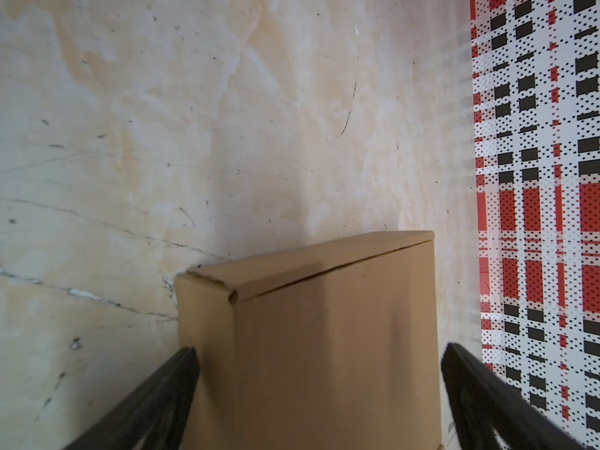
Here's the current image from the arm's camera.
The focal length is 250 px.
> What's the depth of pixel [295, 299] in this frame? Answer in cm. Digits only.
9.6
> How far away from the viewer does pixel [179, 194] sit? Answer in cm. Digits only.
11.9
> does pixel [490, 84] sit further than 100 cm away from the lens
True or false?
false
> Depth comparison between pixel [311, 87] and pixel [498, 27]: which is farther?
pixel [498, 27]
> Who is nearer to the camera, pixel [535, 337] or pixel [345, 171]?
pixel [345, 171]
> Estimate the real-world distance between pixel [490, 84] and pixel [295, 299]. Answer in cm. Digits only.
54.5
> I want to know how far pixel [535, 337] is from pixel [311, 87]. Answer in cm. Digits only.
53.7
